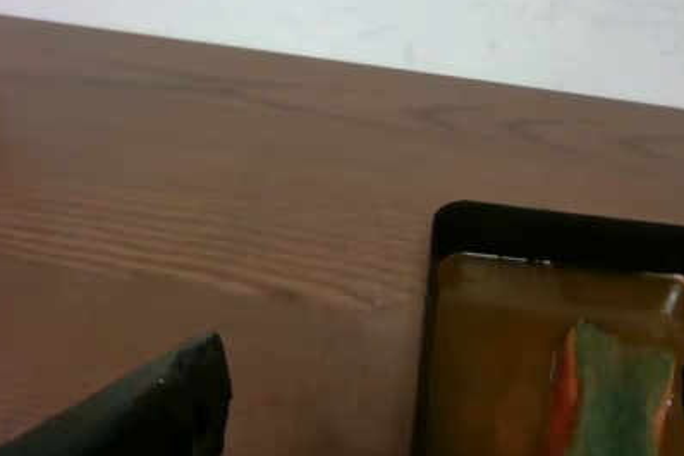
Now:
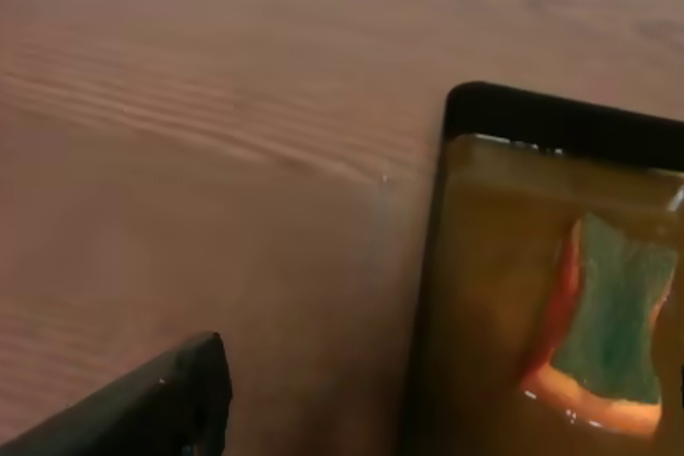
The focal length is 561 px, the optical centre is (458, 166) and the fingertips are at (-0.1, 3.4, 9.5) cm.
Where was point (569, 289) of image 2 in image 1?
[568, 402]
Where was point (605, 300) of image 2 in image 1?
[606, 408]
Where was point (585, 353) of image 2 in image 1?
out of view
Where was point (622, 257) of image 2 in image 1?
[619, 363]
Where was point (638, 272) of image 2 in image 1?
[636, 378]
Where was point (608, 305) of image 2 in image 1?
[609, 413]
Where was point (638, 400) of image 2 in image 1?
out of view
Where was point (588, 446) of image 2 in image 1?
out of view
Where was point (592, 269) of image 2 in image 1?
[589, 378]
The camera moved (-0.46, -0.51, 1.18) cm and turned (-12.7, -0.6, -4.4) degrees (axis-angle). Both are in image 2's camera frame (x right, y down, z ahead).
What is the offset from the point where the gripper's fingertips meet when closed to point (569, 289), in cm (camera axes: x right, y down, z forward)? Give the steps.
In image 1: (568, 402)
Lens distortion: small
Without the rotation = (568, 402) rotated by (12.7, 0.6, 4.4) degrees = (554, 274)
Parallax in x = 554 - 569 = -15 px
Pixels from centre = 554 - 458 = 96 px
Depth = (focal length * move right - pixels from centre * move ahead) / parallax = (561 * (-0.46) - 96 * 1.18) / (-15) = (-258.06 - 113.28) / (-15) = -371.34 / (-15) = 24.8 cm
Right of the camera = (x - centre x) * depth / focal length = (569 - 458) * 24.8 / 561 = 4.9 cm
Down from the camera = (y - centre y) * depth / focal length = (289 - 166) * 24.8 / 561 = 5.4 cm
From the fingertips = (right, down, depth) - fingertips = (4.9, 5.4, 24.8) - (-0.1, 3.4, 9.5) = (5.0, 2.0, 15.3) cm
Between the fingers? no
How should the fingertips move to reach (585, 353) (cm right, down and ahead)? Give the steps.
In image 1: out of view, so can't triangulate
Depth: about 23.1 cm
Right of the camera = (x - centre x) * depth / focal length = (585 - 458) * 23.1 / 561 = 5.2 cm
Down from the camera = (y - centre y) * depth / focal length = (353 - 166) * 23.1 / 561 = 7.7 cm
From the fingertips = (right, down, depth) - fingertips = (5.2, 7.7, 23.1) - (-0.1, 3.4, 9.5) = (5.3, 4.3, 13.6) cm
Between the fingers? no
